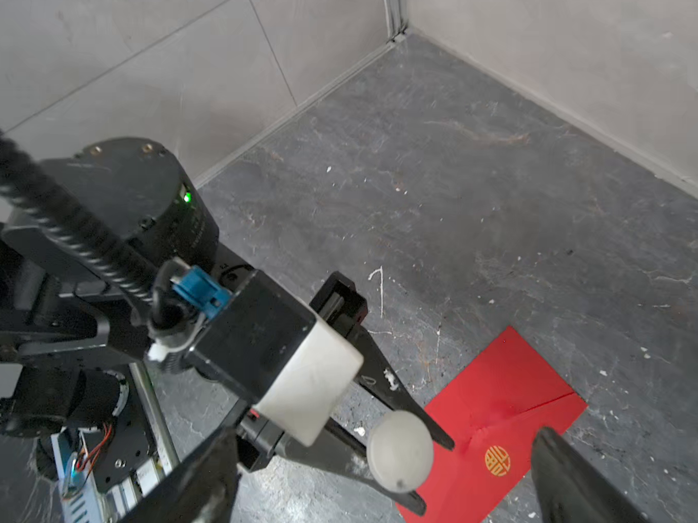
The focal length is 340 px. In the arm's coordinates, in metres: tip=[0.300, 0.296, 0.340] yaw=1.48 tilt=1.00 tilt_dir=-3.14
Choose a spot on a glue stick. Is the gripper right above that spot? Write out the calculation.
Glue stick: pixel (399, 452)
Where the gripper would land: (398, 445)
Error right in the image: about 0.000 m
Error up in the image: about -0.002 m
Image right, in the arm's axes = (cos(yaw), sin(yaw)) = (cos(1.48), sin(1.48)) = (0.091, 0.996)
Image up, in the arm's axes = (-sin(yaw), cos(yaw)) = (-0.996, 0.091)
Move = error right * image right + error up * image up = 0.000 * (0.091, 0.996) + (-0.002) * (-0.996, 0.091) = (0.002, 0.000) m
Target = tip + move = (0.300, 0.296) + (0.002, 0.000) = (0.302, 0.296) m
Distance to move = sqrt(0.002^2 + 0.000^2) = 0.002 m
Lined up (within 0.02 m)? 0.002 < 0.02, so yes
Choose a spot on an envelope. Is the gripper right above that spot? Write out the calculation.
Envelope: pixel (501, 416)
Where the gripper would land: (398, 445)
Error right in the image: about 0.087 m
Error up in the image: about 0.031 m
Image right, in the arm's axes = (cos(yaw), sin(yaw)) = (cos(1.48), sin(1.48)) = (0.091, 0.996)
Image up, in the arm's axes = (-sin(yaw), cos(yaw)) = (-0.996, 0.091)
Move = error right * image right + error up * image up = 0.087 * (0.091, 0.996) + 0.031 * (-0.996, 0.091) = (-0.023, 0.089) m
Target = tip + move = (0.300, 0.296) + (-0.023, 0.089) = (0.277, 0.385) m
Distance to move = sqrt((-0.023)^2 + 0.089^2) = 0.092 m
Lined up (within 0.02 m)? 0.092 >= 0.02, so no
